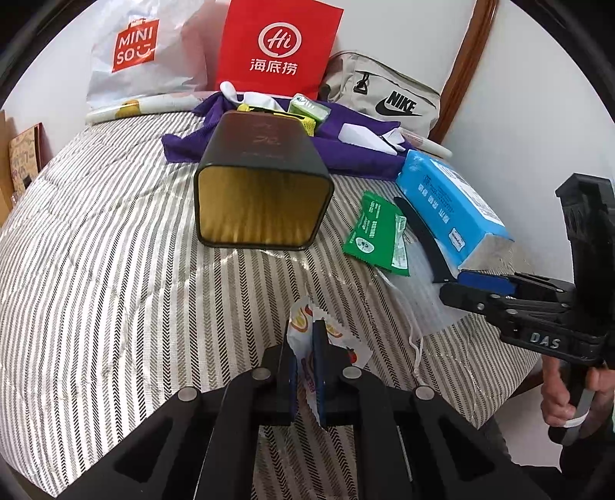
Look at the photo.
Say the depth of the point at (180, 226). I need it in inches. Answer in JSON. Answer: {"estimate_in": 6.2}
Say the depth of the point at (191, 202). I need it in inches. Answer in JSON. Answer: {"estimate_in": 7.0}
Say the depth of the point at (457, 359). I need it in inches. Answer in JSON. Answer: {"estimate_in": 5.7}
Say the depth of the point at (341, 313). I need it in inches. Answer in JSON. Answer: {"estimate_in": 5.8}
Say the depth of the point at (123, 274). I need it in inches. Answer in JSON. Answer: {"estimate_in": 4.8}
